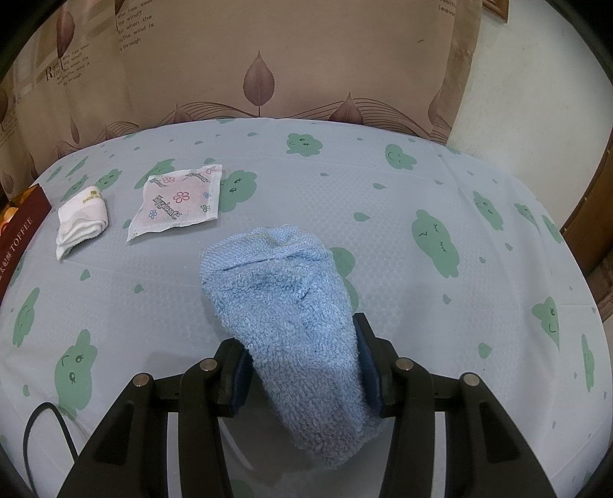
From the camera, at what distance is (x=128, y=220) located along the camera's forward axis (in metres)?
0.175

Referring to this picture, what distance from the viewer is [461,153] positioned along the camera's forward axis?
0.313 m

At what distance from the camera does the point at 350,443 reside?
0.069 m

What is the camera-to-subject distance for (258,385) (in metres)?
0.104

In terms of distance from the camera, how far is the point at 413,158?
27.0 centimetres

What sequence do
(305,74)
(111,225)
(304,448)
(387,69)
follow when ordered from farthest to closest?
(305,74), (387,69), (111,225), (304,448)

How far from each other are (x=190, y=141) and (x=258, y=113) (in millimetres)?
124

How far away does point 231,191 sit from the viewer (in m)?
0.201

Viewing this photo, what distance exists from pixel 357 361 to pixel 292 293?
1.56 inches

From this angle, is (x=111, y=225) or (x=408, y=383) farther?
(x=111, y=225)

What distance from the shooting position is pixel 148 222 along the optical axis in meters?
0.161

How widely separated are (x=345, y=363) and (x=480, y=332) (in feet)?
0.362

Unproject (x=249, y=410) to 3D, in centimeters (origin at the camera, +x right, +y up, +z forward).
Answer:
(-2.7, -7.3, 9.6)

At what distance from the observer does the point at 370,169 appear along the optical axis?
23.9cm

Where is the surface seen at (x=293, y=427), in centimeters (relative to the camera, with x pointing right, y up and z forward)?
(-0.4, -6.4, 7.3)

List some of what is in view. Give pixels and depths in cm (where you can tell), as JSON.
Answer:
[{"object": "blue towel", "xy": [283, 307], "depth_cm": 9.6}, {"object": "dark red box", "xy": [20, 226]}, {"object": "sachet", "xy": [178, 200], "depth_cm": 17.8}, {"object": "rolled white sock", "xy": [82, 219]}]

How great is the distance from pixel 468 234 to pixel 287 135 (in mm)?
250
